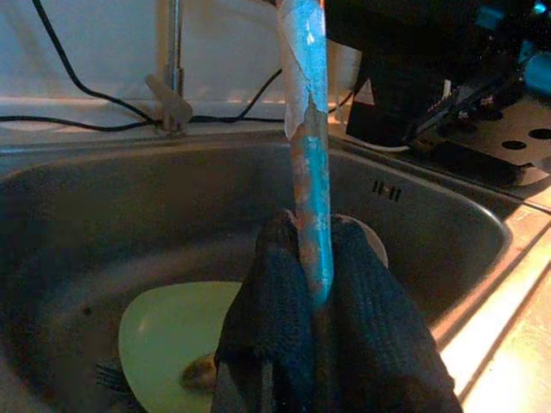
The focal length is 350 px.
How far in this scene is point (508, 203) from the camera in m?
0.408

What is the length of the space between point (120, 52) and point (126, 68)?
20 millimetres

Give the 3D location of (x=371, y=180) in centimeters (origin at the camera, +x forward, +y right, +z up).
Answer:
(52.9, 14.1, 4.2)

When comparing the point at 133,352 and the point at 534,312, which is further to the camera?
the point at 133,352

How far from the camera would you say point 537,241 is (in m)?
0.324

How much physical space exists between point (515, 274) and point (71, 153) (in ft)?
1.405

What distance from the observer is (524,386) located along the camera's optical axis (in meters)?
0.169

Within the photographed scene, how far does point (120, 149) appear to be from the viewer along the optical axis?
1.304 ft

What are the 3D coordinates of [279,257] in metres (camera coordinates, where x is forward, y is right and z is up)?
(0.074, 0.000, -0.011)

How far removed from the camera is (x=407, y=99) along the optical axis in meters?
0.544

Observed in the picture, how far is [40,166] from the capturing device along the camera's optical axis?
34.6cm

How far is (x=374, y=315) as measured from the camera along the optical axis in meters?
0.062

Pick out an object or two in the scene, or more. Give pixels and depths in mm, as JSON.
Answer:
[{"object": "worn blue-and-white stick", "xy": [308, 137], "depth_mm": 81}]

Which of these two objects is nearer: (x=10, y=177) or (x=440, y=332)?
(x=440, y=332)

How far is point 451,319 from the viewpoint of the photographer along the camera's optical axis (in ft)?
0.672

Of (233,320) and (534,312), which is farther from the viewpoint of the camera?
(534,312)

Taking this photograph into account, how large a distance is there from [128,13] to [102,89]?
0.098m
